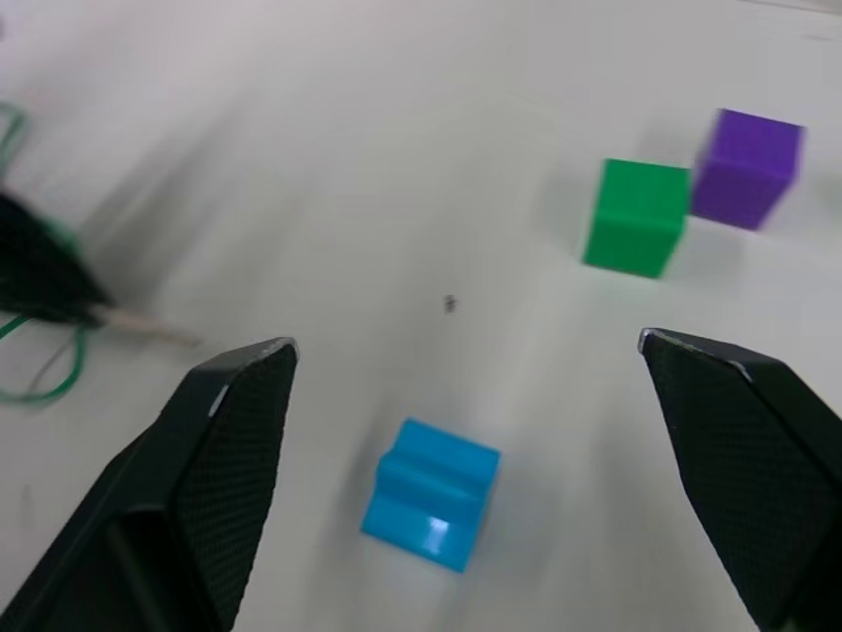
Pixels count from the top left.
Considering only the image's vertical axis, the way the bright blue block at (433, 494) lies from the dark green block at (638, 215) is down.
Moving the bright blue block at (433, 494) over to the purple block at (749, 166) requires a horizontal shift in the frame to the right.
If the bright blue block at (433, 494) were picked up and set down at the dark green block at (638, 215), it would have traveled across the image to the right.
